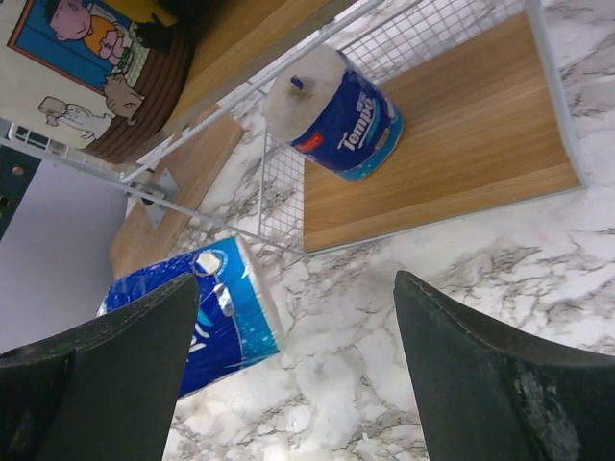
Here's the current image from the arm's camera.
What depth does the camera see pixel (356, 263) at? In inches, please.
Looks like 16.8 in.
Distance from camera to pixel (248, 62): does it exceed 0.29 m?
no
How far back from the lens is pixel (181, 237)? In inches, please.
Estimated at 27.7 in.
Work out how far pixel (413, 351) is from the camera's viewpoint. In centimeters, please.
I'd say 12.4 cm.
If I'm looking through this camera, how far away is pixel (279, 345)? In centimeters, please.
Estimated at 29.3 cm.
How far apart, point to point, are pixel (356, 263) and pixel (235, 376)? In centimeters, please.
Around 23.5 cm.
